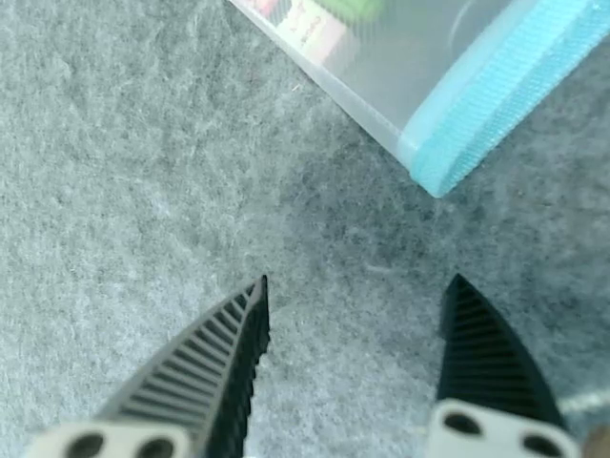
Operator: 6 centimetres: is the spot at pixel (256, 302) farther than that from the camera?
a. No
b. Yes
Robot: b
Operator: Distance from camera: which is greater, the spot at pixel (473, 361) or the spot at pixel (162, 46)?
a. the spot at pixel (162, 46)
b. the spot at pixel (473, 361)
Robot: a
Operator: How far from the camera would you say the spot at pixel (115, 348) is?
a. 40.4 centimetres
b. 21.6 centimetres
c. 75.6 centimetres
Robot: b
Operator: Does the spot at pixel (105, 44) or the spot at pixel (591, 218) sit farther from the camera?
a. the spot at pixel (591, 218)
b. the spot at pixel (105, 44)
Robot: b
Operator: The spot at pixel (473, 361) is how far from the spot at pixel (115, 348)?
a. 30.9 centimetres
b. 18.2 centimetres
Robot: b
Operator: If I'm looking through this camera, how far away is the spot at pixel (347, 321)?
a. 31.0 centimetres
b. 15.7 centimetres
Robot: b
